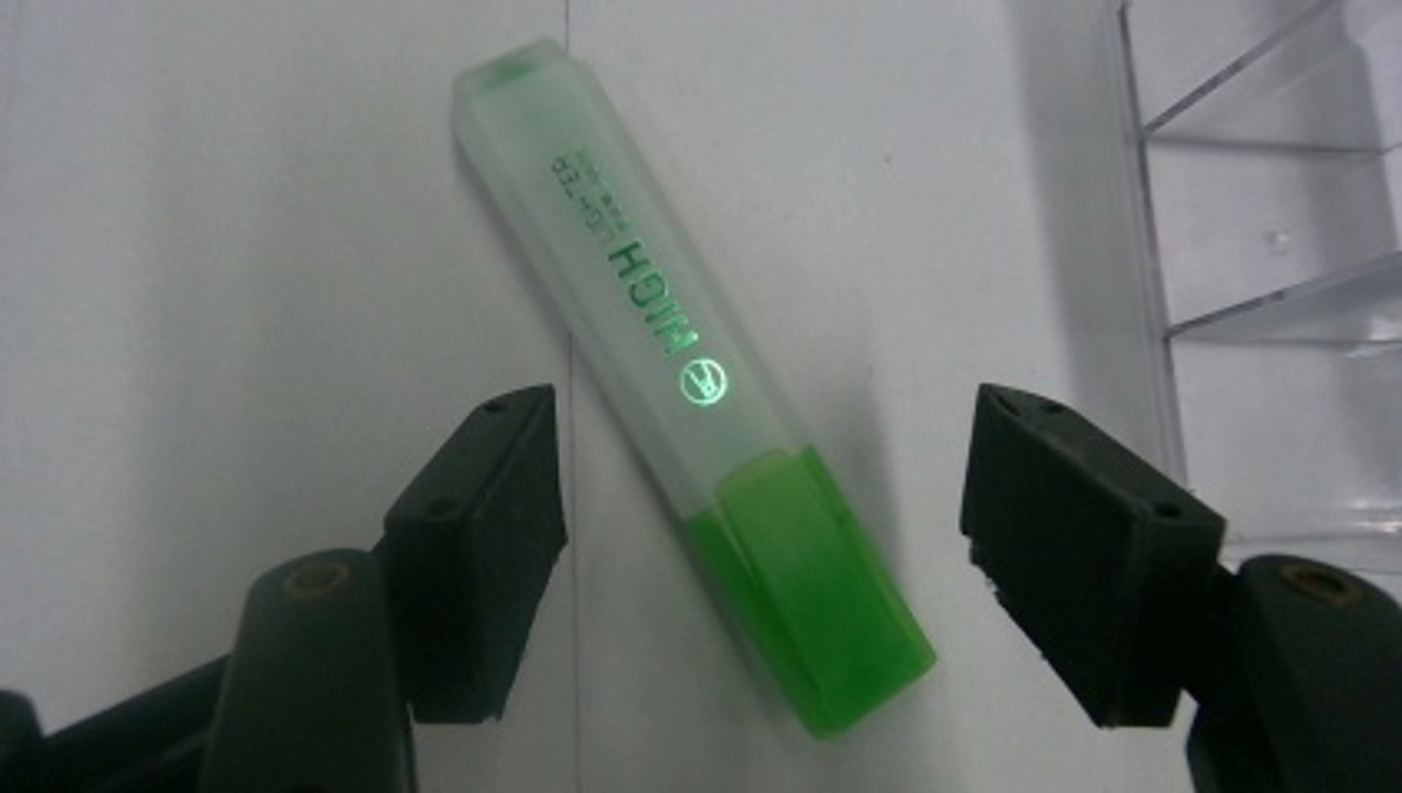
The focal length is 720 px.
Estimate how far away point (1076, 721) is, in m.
0.125
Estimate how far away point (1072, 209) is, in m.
0.143
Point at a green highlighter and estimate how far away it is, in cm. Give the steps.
Position in the image: (785, 553)
Endpoints: (494, 60), (877, 705)
Apparent size = sqrt((877 - 494)^2 + (705 - 60)^2) = 750 px
Physical size ≈ 11.7 cm
Depth = focal length * physical size / apparent size = 720 * 11.7 / 750 = 11.2 cm
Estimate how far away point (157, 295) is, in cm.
11.6
